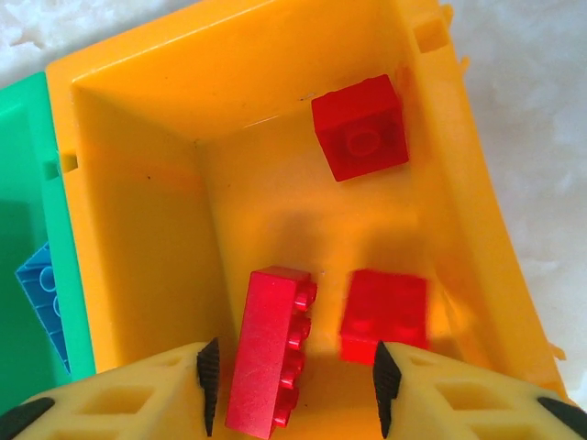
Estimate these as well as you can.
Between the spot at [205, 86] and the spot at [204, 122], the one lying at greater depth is the spot at [204, 122].
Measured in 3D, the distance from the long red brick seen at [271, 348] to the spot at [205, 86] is 10.5 cm.
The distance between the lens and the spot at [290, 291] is 14.1 cm.
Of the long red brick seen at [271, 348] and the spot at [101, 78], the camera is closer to the spot at [101, 78].
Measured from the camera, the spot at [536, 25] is 15.0 cm away.
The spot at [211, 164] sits 18.7 cm from the camera.
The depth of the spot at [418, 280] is 13.9 cm.
